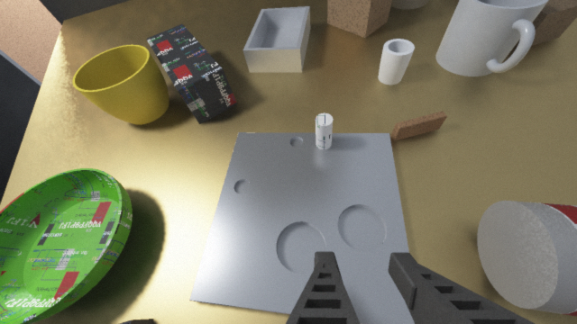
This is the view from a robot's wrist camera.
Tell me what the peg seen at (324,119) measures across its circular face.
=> Approximately 1.7 centimeters.
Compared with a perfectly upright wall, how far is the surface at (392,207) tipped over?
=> Approximately 90 deg.
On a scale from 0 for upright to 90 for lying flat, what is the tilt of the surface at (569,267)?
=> Approximately 64 deg.
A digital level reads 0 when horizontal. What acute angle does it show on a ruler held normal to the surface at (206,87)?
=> Approximately 0 deg.
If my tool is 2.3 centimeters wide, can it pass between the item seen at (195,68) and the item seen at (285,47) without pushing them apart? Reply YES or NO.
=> YES.
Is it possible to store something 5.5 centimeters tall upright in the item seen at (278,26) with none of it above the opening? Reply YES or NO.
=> NO.
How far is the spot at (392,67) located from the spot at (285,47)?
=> Approximately 14.3 centimeters.
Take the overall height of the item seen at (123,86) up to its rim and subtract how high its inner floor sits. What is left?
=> Approximately 6.8 centimeters.
